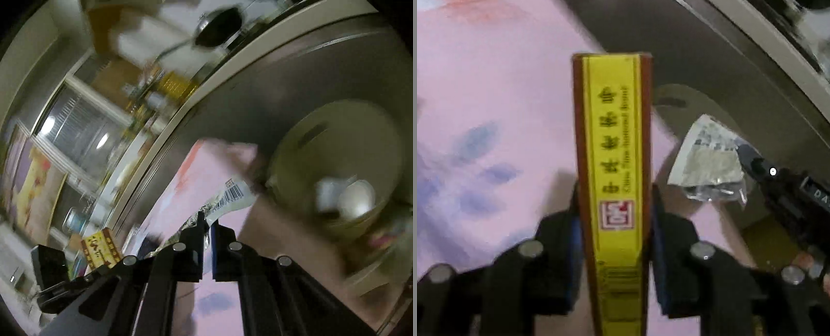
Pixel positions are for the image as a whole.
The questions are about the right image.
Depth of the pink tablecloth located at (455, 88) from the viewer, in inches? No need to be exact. Around 9 in
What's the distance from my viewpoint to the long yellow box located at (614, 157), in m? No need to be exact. Around 0.09 m
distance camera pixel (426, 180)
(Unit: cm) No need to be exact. Around 18 cm
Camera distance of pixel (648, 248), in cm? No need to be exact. Around 10 cm
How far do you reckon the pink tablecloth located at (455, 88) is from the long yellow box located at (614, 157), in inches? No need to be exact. Around 8 in
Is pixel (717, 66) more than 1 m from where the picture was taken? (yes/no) No
